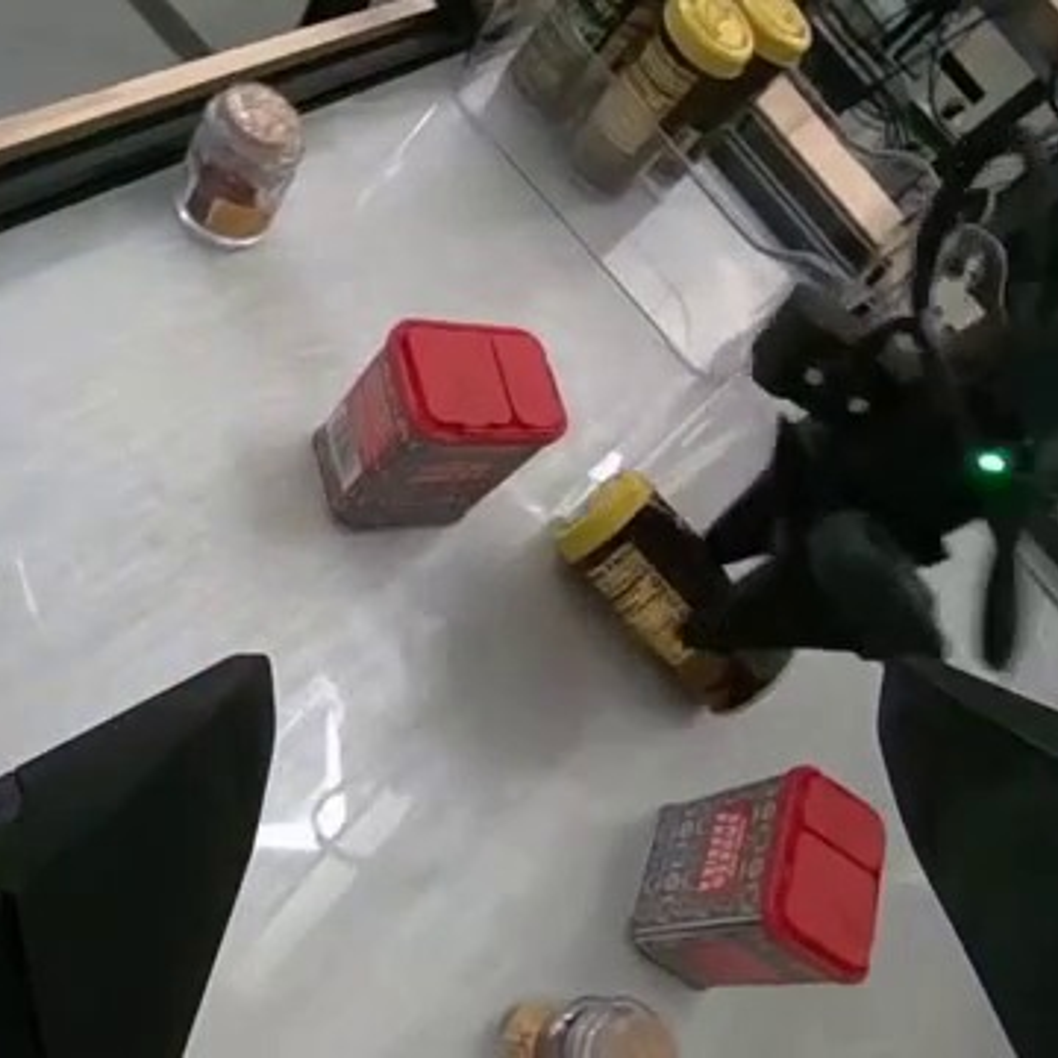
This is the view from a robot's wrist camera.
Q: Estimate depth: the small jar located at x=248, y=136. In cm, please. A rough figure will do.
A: 36 centimetres
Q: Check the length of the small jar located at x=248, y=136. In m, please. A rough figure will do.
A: 0.07 metres
